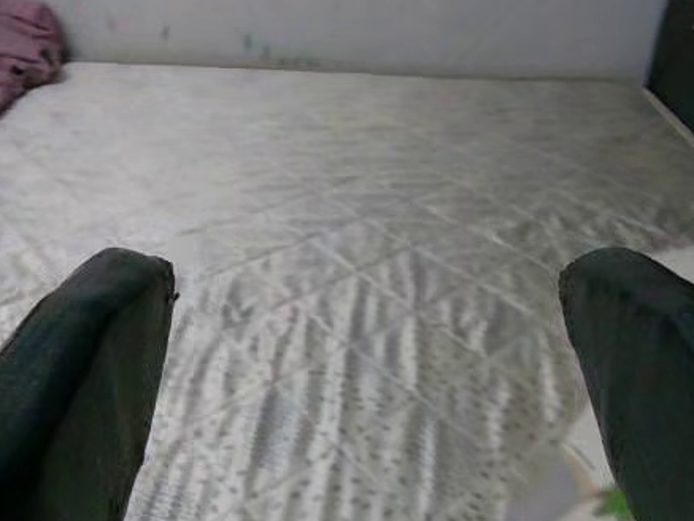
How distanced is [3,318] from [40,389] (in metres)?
0.710

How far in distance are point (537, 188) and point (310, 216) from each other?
0.336 meters

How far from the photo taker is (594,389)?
10.0cm

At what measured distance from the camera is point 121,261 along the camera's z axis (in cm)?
9.0

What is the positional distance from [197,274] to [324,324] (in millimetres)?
172

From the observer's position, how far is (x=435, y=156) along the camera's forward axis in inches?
39.88

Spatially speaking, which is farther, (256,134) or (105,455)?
(256,134)

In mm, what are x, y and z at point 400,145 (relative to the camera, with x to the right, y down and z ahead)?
(85, -185, 1042)

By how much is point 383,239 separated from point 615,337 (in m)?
0.735

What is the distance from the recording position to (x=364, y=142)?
41.31 inches

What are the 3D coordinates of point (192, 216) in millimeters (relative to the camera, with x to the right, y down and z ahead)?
(-206, -58, 852)

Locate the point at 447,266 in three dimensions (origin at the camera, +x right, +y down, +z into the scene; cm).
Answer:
(11.8, 0.7, 78.2)

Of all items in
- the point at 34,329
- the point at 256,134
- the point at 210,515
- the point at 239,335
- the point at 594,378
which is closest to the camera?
the point at 34,329

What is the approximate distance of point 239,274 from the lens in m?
0.755

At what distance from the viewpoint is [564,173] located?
978 millimetres

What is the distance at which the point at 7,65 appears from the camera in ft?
3.834

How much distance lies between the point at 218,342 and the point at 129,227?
256 millimetres

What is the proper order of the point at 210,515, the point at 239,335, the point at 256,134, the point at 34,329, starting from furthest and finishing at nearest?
1. the point at 256,134
2. the point at 239,335
3. the point at 210,515
4. the point at 34,329

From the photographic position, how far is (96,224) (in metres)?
0.832

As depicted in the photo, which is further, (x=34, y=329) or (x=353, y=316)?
(x=353, y=316)

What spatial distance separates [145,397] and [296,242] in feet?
2.370

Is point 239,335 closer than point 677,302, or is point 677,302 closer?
point 677,302

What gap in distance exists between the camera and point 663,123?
1.133 meters
